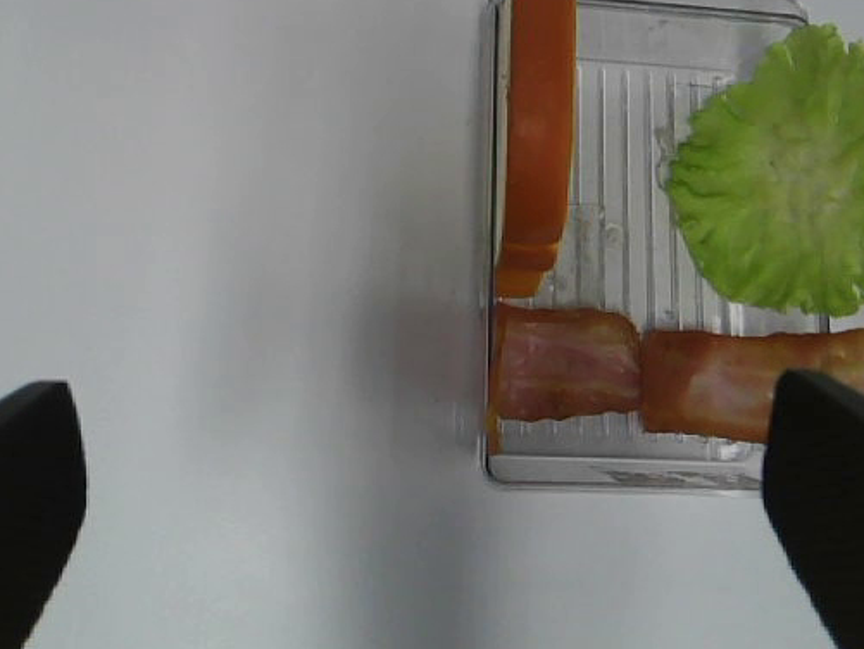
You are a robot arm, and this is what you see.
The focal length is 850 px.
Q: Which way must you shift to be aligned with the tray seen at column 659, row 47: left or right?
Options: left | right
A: right
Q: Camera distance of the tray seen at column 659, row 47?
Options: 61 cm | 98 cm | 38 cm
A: 38 cm
